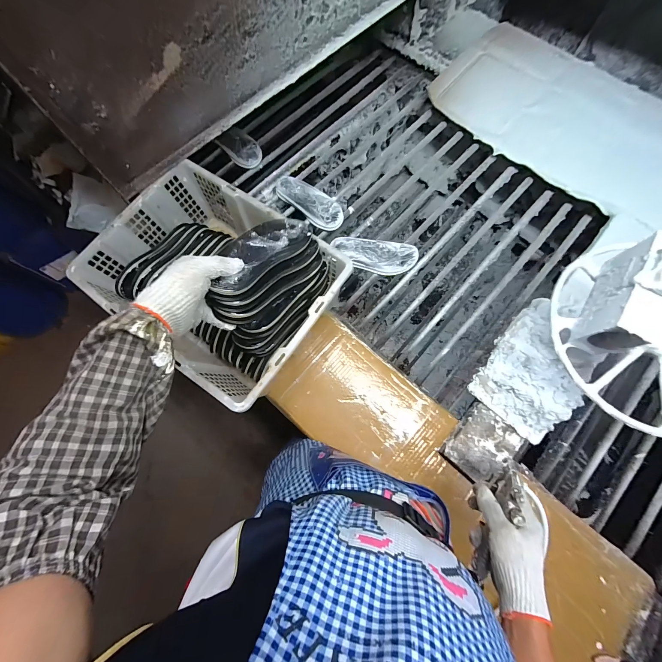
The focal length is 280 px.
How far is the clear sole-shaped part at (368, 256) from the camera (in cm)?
77.5
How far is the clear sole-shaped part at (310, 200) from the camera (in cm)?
83.0
